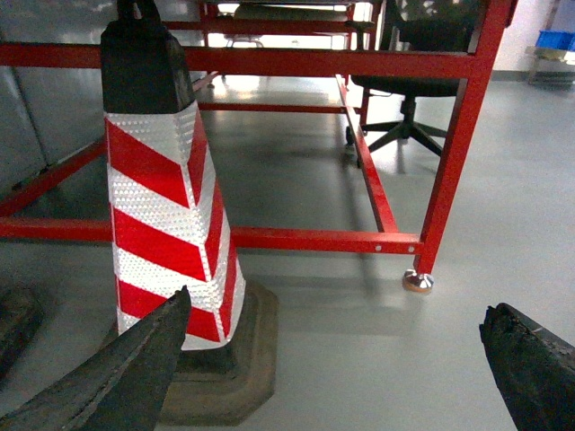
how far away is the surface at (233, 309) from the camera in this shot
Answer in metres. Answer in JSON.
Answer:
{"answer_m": 0.683}
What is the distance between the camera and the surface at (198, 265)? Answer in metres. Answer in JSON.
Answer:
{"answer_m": 0.576}
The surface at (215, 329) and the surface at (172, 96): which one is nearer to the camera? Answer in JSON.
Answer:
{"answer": "surface at (172, 96)"}
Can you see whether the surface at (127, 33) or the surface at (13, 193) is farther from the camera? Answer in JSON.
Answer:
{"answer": "surface at (13, 193)"}
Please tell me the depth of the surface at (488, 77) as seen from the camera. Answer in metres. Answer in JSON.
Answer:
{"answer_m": 0.675}
